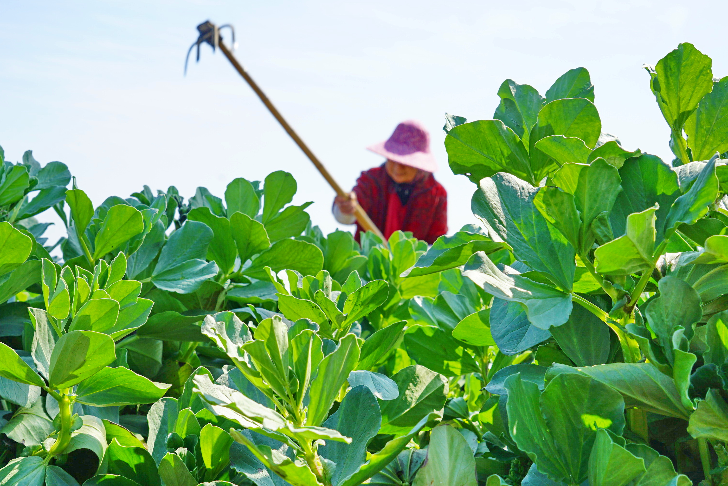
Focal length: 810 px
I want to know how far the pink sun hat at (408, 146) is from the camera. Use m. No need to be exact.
about 4.0 meters
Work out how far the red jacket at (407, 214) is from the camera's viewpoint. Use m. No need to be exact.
about 3.8 meters
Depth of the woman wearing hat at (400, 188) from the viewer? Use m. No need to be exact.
about 3.9 meters
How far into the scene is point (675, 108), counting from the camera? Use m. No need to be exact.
about 1.2 meters
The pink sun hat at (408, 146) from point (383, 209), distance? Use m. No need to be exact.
about 0.4 meters
